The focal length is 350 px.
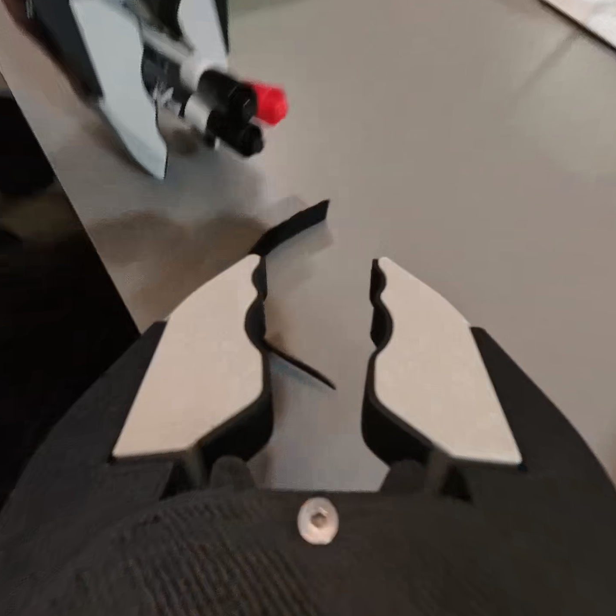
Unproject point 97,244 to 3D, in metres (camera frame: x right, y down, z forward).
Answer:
(-0.127, -0.040, 0.212)

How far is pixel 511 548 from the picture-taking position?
5.0 centimetres

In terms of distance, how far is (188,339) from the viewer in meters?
0.090

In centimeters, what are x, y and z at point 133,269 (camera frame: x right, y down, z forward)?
(-10.3, -2.5, 20.7)

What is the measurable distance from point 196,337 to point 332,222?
6.09 inches

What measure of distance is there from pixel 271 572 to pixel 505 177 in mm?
276

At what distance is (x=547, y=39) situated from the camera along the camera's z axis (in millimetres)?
298

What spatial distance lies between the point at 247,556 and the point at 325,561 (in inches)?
0.41

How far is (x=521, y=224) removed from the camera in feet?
0.751

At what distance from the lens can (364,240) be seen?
0.723 ft

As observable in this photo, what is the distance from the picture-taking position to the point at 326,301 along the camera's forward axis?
0.206 meters

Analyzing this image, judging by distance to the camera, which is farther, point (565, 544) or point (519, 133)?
point (519, 133)

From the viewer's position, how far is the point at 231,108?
0.150 m

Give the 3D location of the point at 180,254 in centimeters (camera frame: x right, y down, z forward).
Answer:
(-7.7, -3.4, 21.2)

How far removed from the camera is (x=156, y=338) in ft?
0.297

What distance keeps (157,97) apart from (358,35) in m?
0.217

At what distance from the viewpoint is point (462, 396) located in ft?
0.248

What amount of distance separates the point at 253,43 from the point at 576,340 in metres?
0.331
